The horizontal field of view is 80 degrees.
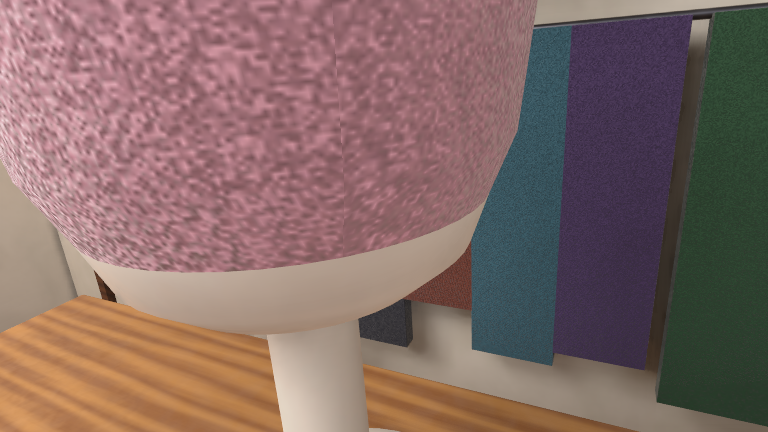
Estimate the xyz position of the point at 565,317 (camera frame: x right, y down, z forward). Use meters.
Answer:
(0.546, 0.305, 1.371)

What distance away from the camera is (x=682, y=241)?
1170 millimetres

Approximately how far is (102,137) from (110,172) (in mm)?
17

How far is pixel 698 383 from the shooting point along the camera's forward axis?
1264 millimetres

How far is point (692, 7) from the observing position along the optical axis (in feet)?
3.710

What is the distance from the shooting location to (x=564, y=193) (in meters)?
1.258

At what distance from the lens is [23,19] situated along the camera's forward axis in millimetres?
187

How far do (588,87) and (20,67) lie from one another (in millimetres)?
1195

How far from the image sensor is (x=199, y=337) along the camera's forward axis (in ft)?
3.587

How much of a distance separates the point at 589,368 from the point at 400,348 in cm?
71.2

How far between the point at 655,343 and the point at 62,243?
310.3 centimetres

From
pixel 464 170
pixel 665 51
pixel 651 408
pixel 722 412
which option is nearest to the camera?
pixel 464 170

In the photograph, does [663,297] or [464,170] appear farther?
[663,297]

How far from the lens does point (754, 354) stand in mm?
1181

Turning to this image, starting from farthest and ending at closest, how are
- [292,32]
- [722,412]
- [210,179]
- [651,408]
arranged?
[651,408], [722,412], [210,179], [292,32]

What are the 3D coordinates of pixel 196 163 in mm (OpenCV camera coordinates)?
(-85, -24, 205)

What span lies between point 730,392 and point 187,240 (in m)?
1.518

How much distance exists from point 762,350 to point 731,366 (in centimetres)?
8.5

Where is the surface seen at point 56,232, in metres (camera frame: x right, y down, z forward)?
(-1.977, 0.100, 2.752)

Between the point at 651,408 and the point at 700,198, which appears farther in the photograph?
the point at 651,408

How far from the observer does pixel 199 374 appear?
3.142 ft

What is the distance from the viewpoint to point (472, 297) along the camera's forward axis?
1.486 meters

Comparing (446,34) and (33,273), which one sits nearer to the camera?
(446,34)
